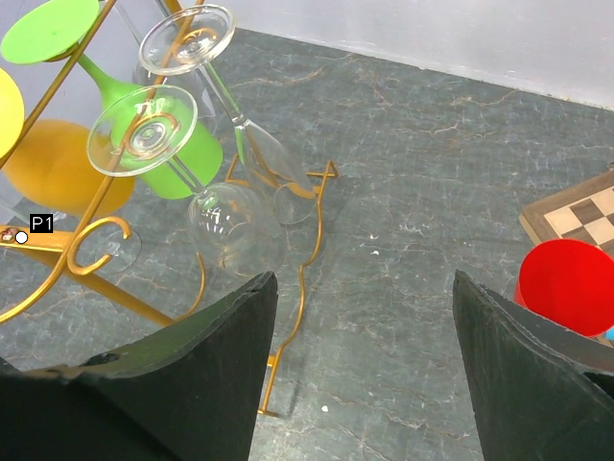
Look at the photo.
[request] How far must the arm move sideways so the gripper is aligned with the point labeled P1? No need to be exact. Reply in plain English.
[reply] 7 in left to line up with the point labeled P1.
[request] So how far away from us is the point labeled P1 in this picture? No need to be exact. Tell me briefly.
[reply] Roughly 9 in from the viewpoint.
